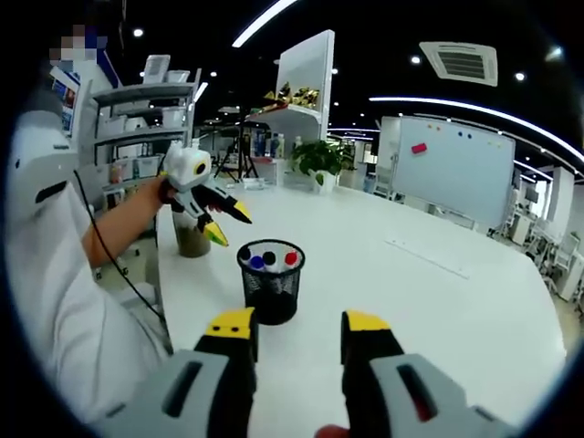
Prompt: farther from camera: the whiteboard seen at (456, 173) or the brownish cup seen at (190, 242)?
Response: For the whiteboard seen at (456, 173) versus the brownish cup seen at (190, 242), the deeper object is the whiteboard.

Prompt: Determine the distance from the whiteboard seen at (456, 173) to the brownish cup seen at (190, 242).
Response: Between the whiteboard seen at (456, 173) and the brownish cup seen at (190, 242), the distance is 1409 millimeters.

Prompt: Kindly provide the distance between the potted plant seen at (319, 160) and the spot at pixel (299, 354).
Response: Measured in 3D, the distance from the potted plant seen at (319, 160) to the spot at pixel (299, 354) is 936 millimeters.

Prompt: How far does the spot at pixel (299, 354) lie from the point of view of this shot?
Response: The camera's distance to the spot at pixel (299, 354) comes out to 195 millimeters.

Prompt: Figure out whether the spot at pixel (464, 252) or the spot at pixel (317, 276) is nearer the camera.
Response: Between the spot at pixel (317, 276) and the spot at pixel (464, 252), the lens is nearest to the spot at pixel (317, 276).

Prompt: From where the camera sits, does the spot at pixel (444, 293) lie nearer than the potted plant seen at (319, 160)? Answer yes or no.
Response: yes

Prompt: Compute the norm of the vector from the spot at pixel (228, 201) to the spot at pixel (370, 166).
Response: Measured in 3D, the distance from the spot at pixel (228, 201) to the spot at pixel (370, 166) is 5230 millimeters.

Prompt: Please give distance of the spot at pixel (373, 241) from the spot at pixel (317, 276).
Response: Taking depth into account, the spot at pixel (373, 241) and the spot at pixel (317, 276) are 253 millimeters apart.

